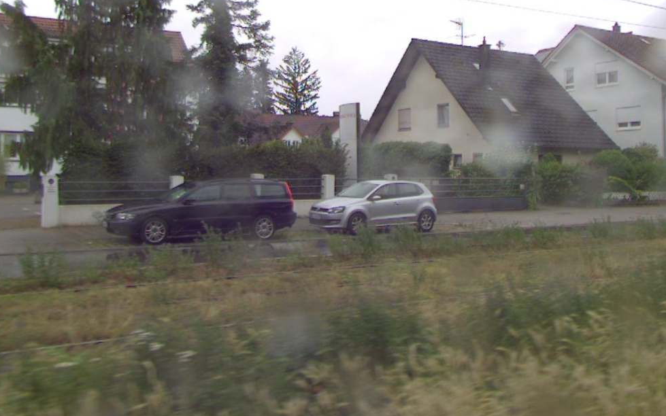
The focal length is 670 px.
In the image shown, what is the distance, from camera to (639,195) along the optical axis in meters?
33.1

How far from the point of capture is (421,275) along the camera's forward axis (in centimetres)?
929

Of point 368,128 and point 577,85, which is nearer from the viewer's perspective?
point 368,128

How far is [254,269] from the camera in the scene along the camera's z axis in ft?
32.6

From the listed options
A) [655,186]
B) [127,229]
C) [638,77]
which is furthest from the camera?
[638,77]

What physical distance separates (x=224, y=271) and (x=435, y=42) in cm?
3177

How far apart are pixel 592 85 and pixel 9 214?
38321mm

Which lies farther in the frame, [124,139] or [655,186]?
[655,186]

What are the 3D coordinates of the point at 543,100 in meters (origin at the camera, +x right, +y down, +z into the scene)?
(12.32, -6.08, 39.40)

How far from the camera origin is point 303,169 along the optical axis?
23.5 metres

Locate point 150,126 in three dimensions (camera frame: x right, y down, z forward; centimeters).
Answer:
(-555, -239, 2005)

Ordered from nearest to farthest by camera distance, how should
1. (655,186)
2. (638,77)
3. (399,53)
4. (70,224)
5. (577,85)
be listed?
1. (70,224)
2. (655,186)
3. (399,53)
4. (638,77)
5. (577,85)

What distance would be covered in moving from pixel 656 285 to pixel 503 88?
3404 centimetres

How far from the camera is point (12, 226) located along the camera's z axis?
16866 mm

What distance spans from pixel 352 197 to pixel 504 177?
13427 millimetres

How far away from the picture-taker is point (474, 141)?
35.9m

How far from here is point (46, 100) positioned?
17.9m

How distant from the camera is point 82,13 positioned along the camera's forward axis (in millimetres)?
19894

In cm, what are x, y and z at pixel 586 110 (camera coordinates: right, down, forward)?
(1732, -646, 4632)

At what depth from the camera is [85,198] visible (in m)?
19.3

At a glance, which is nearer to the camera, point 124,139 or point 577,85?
point 124,139

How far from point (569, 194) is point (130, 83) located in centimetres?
2132

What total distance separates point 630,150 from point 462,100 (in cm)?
1212
